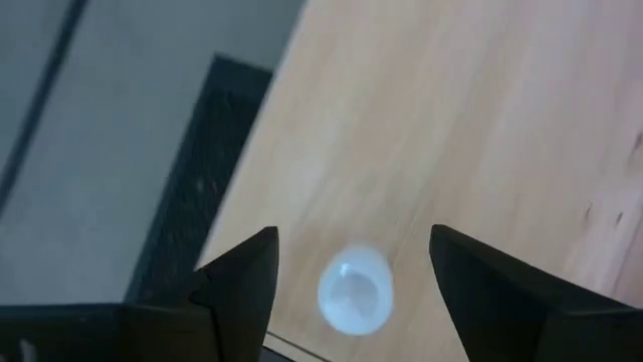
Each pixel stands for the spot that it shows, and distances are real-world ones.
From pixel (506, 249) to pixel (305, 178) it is 12.3 centimetres.
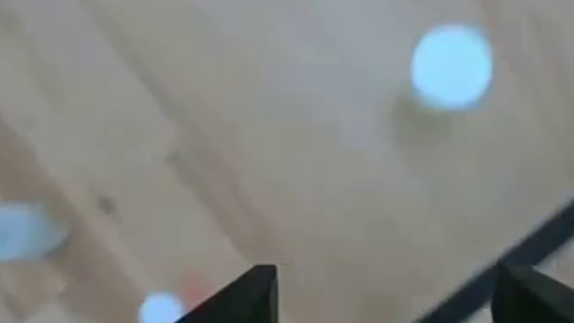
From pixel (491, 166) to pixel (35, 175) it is 31.5 centimetres.
